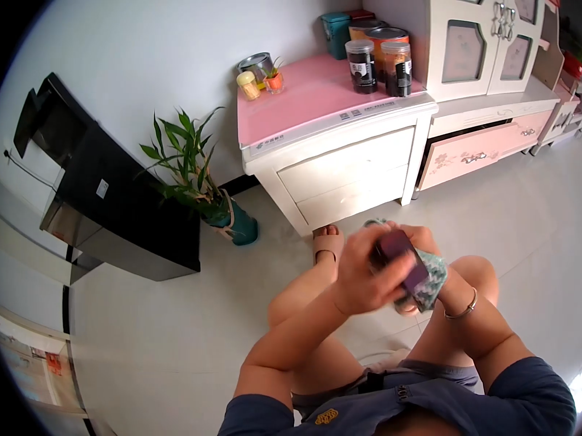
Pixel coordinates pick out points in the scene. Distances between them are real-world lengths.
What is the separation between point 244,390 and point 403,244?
0.270 m

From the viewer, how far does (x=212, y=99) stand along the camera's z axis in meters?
0.660

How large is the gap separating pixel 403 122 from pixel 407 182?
278 mm

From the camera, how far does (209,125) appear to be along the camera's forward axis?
0.649 meters

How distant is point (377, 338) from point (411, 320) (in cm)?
13.1

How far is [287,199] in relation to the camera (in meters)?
0.581

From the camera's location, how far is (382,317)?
621 millimetres

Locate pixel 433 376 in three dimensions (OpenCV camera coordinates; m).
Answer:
(0.244, 0.286, 0.260)

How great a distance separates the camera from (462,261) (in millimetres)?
291

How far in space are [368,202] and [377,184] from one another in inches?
3.57

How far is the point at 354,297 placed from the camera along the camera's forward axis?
0.223m

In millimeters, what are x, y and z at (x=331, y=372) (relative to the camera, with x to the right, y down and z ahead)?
(68, 299, 349)

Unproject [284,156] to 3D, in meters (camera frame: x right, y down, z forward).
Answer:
(-0.014, -0.126, 0.449)

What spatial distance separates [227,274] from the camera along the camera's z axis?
95.1cm

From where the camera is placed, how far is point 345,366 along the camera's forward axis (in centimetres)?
36.6

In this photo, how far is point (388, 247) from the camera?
18.7 cm
